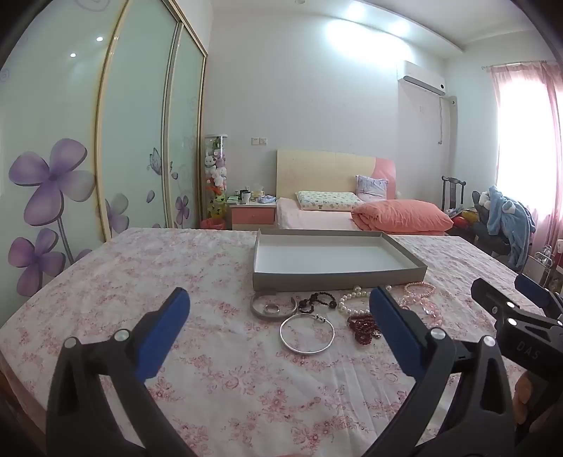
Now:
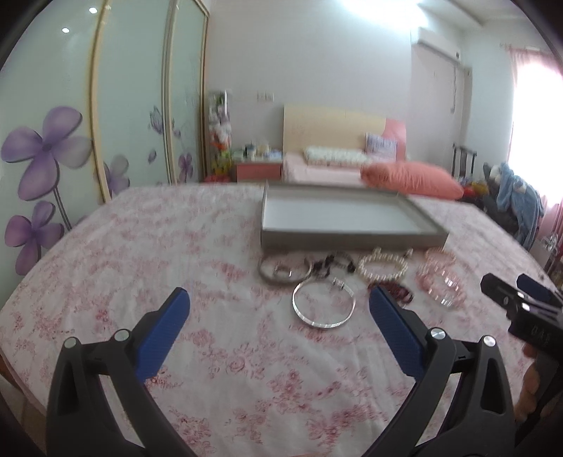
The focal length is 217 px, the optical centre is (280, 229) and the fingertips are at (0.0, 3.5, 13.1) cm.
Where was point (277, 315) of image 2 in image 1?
[266, 344]
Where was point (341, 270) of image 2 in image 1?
[324, 307]
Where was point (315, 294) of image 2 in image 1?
[300, 326]
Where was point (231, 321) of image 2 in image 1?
[226, 349]
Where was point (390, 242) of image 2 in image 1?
[371, 279]
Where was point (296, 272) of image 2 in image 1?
[283, 309]
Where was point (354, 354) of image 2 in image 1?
[333, 375]
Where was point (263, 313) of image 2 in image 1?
[254, 342]
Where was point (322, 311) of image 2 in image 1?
[305, 341]
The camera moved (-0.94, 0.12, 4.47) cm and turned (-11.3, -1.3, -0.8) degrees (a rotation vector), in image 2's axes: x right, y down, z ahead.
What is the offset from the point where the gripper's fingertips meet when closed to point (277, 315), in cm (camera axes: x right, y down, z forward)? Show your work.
Same point in image 1: (266, 344)
Lens distortion: too large to triangulate
Depth ≈ 20.7 cm
Right of the camera ≈ -0.3 cm
Down from the camera ≈ 8.7 cm
Offset = (right, down, depth) − fingertips = (-0.3, 8.7, 20.7) − (0.0, 3.5, 13.1) = (-0.3, 5.2, 7.6) cm
Is that point where the fingertips would close? no
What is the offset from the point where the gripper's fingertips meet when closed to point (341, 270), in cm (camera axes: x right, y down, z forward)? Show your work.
Same point in image 1: (324, 307)
Lens distortion: small
With the camera's turn undone = (324, 307) rotated by (11.3, 1.3, 0.8) degrees = (326, 262)
Disparity in x = 326 − 341 = -15 px
Pixels from centre = 326 − 280 = 46 px
Depth = (focal length × move right − pixels from centre × move ahead) / disparity = (217 × (-0.94) − 46 × 4.47) / (-15) = (-203.98 − 205.62) / (-15) = -409.6 / (-15) = 27.3 cm
Right of the camera ≈ 8.0 cm
Down from the camera ≈ 5.4 cm
Offset = (right, down, depth) − fingertips = (8.0, 5.4, 27.3) − (0.0, 3.5, 13.1) = (8.0, 1.9, 14.2) cm
Is that point where the fingertips would close? no
